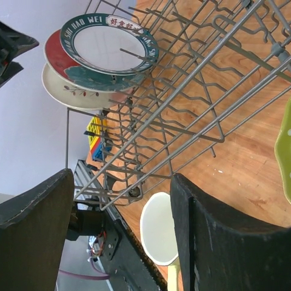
Q: fingertips to the pale yellow mug located at (x=159, y=227), forward component along the tool axis only? (in inches)
A: 2.0 inches.
Q: How big is the sideways gap from the hand to the pale yellow mug located at (x=159, y=227), and which way? (in inches)
A: 1.6 inches to the right.
